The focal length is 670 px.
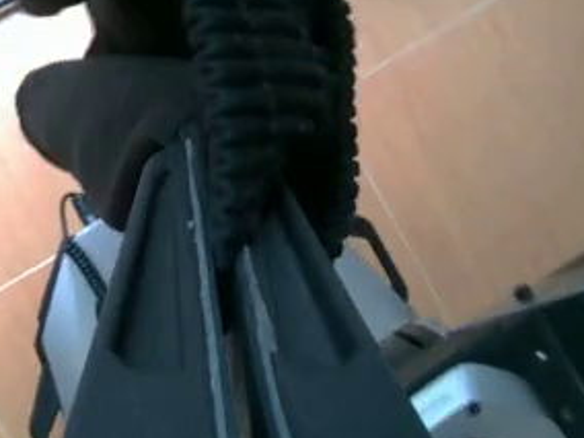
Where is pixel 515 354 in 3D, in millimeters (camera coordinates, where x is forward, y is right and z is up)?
(418, 124, -77)

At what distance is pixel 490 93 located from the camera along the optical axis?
1.474 meters

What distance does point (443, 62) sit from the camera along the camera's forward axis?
1.439 m

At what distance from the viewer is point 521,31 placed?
1.505 m

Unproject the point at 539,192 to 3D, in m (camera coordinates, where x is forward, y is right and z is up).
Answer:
(1.504, 0.497, 0.057)

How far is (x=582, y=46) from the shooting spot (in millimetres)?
1554

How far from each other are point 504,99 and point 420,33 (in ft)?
0.738

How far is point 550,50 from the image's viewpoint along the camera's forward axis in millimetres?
1526

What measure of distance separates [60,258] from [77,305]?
0.071m

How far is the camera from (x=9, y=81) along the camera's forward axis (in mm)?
1133

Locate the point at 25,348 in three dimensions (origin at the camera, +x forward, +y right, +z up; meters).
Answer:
(1.137, -0.472, -0.232)

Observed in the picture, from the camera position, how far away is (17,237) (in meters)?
1.136

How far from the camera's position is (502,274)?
4.816ft

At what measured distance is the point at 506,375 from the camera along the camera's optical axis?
0.412m
